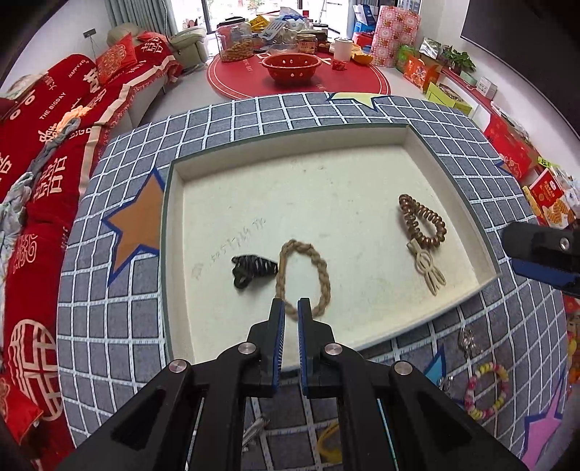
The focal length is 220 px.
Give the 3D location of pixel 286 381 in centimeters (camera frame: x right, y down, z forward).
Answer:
(-0.5, 10.1, 14.8)

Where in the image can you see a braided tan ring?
(319,268)

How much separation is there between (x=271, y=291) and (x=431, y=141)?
1.021ft

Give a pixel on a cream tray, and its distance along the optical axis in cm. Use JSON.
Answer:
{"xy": [363, 143], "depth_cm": 24.1}

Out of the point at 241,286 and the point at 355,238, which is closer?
the point at 241,286

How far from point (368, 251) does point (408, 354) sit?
96 mm

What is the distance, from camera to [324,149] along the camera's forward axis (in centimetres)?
23.8

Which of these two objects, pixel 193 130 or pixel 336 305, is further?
pixel 193 130

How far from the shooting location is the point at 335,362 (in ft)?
0.221

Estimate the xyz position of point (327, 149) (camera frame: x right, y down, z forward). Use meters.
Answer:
(0.041, -0.114, 0.240)

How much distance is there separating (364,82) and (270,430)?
2.795ft

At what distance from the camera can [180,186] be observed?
0.214 metres

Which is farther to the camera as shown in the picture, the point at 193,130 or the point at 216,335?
the point at 193,130

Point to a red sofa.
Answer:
(50, 165)

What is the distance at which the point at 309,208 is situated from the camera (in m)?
0.206

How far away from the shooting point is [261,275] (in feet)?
0.561

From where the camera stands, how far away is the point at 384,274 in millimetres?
178

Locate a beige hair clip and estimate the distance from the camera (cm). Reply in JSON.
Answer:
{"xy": [428, 268], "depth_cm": 17.5}

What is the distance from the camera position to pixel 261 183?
0.220m

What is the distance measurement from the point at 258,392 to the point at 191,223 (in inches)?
7.21

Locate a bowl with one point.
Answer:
(290, 67)

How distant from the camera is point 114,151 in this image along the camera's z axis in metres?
0.274

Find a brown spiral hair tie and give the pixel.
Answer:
(422, 221)
